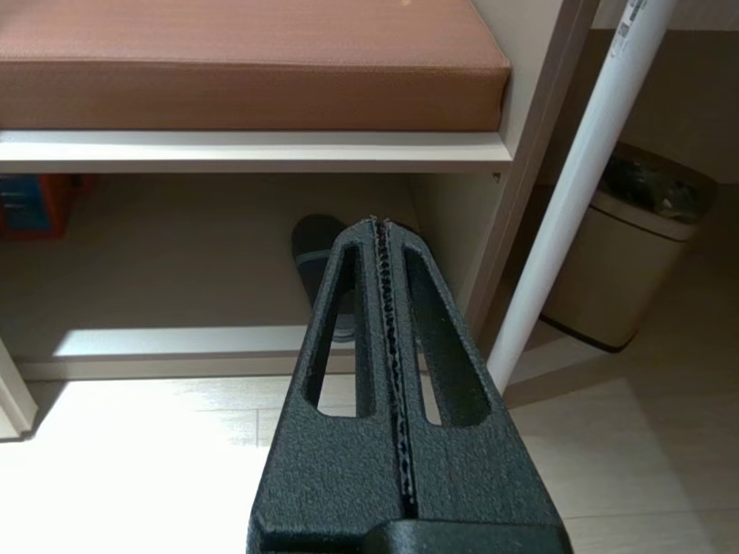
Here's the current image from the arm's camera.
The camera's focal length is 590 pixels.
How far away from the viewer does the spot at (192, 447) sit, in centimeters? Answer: 86.3 centimeters, roughly.
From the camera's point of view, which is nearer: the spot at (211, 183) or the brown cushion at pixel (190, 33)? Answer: The brown cushion at pixel (190, 33) is closer.
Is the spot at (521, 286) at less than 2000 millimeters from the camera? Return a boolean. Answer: true
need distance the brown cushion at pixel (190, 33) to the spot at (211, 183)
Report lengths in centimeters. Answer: ~53.3 centimeters
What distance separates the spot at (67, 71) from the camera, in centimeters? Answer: Somewhere near 61.6 centimeters.
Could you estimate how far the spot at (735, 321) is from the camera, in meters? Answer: I'd say 1.183 meters.
